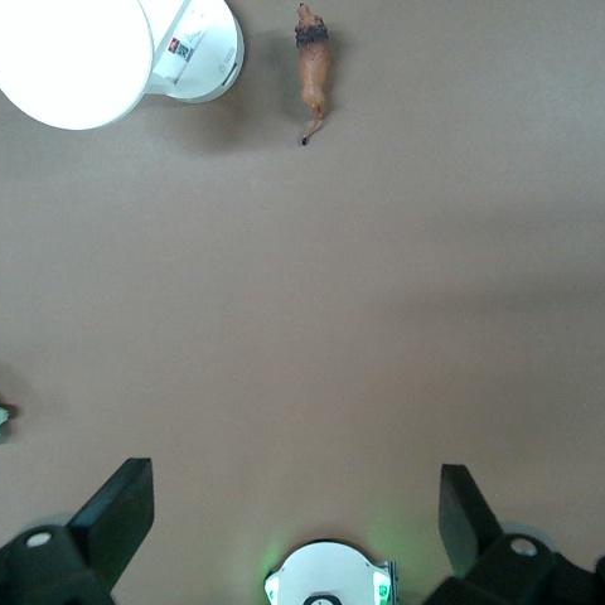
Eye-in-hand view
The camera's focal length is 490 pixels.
1. Robot self-check: advance 400 millimetres in gripper direction; still short of the white round disc? Answer yes or no.
no
2. In the wrist camera image, does the gripper need to move up or down to point straight at the white round disc?
up
3. Which way to the white round disc from the tool tip, left or right?
left
